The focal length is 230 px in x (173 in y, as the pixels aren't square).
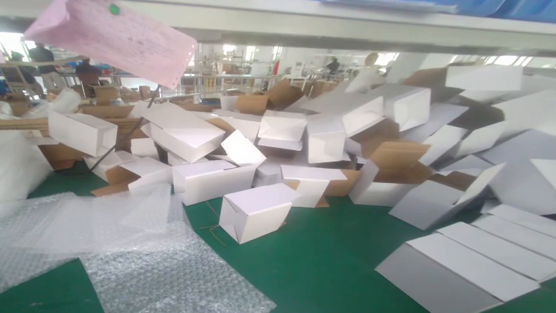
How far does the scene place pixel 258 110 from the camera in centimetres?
85.5

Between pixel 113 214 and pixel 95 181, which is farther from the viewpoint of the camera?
pixel 95 181

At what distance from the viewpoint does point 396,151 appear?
648mm

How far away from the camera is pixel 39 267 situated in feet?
0.76

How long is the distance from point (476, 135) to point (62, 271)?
93.1cm

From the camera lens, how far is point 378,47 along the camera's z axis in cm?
70.5

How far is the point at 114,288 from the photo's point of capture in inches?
9.52

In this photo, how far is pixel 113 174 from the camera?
0.51 meters

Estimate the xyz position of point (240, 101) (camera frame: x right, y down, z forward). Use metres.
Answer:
(-0.132, -0.244, 0.827)

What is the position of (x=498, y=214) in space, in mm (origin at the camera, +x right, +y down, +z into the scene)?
(373, 146, 522)

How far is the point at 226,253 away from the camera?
0.39 metres

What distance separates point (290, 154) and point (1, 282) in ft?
2.21

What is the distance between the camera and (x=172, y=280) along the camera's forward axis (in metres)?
0.28

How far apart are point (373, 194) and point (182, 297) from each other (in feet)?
1.68

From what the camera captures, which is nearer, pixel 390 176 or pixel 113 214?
pixel 113 214

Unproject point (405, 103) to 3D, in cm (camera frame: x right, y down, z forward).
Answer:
(27.9, -15.5, 69.9)

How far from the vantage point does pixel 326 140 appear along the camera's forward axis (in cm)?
62.0

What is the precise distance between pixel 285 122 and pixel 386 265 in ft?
1.48

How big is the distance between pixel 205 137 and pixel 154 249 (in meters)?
0.33

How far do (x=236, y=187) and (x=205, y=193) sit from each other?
0.09m
